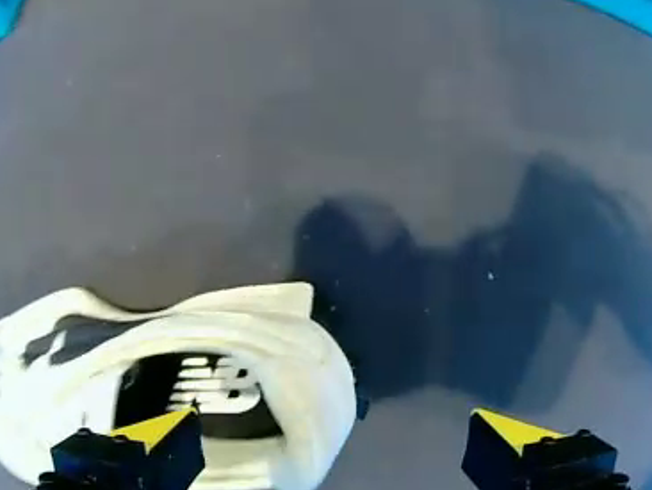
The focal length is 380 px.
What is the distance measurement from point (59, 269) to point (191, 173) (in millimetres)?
117

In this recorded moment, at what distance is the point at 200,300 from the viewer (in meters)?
0.213

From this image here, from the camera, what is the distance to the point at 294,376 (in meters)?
0.130

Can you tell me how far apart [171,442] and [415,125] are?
0.212m

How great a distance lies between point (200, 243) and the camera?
21.7cm

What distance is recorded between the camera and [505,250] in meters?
0.226

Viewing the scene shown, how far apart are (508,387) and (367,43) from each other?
0.252 meters

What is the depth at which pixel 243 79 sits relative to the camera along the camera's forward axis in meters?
0.218

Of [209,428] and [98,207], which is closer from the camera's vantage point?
[209,428]

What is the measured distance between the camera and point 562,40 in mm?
231

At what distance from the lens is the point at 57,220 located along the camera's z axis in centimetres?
21.2

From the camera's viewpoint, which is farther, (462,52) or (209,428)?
(462,52)

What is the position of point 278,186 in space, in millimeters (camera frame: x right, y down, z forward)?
(-28, -35, 219)

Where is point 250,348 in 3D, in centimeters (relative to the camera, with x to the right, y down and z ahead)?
(-2.8, 3.8, 13.4)

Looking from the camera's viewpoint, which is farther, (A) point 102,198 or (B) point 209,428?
(A) point 102,198

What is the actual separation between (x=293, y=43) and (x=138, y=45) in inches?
4.36

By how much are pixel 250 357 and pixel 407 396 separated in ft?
0.435

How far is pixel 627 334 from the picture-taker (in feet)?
0.759

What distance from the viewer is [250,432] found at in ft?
0.563

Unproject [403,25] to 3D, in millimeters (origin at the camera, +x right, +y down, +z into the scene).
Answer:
(52, -153, 224)
